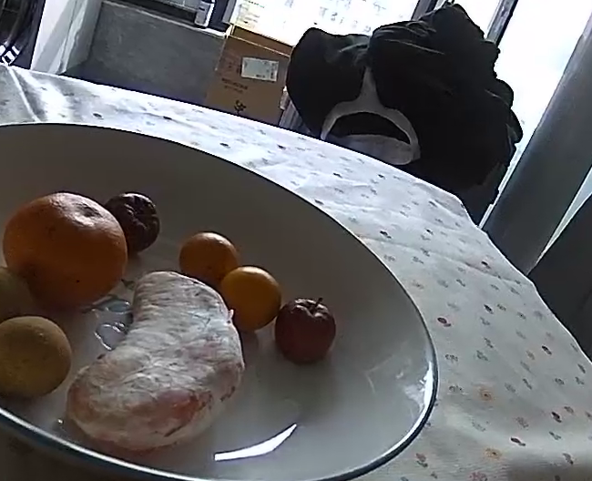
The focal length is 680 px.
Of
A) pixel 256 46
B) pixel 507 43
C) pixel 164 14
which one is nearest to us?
pixel 507 43

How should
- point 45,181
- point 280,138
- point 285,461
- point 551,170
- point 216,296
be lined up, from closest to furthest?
point 285,461 < point 216,296 < point 45,181 < point 280,138 < point 551,170

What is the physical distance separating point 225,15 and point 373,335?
271.2cm

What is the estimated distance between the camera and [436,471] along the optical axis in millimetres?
255

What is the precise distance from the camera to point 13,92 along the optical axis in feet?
1.349

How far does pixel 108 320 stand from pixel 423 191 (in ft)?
1.237

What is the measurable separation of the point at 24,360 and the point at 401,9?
2.870 metres

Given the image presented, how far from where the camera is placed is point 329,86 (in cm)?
125.2

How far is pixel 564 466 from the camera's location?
11.45 inches

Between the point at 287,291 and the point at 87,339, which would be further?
the point at 287,291

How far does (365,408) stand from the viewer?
9.13 inches

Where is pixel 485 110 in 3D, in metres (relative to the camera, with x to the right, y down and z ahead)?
(0.359, -0.250, 1.224)

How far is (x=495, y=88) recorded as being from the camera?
1.271 m

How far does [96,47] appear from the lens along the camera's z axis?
9.082ft

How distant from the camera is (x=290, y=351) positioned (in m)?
0.265

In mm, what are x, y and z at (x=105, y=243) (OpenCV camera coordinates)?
(-65, 0, 228)

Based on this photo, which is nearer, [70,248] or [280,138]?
[70,248]

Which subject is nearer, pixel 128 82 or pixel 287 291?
pixel 287 291

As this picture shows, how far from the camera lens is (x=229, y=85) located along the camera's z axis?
2.475 m

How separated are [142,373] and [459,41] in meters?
1.190

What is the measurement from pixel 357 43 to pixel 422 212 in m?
0.896

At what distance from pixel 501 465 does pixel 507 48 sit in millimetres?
1822

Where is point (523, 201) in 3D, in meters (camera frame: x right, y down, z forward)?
(0.472, -0.095, 1.352)
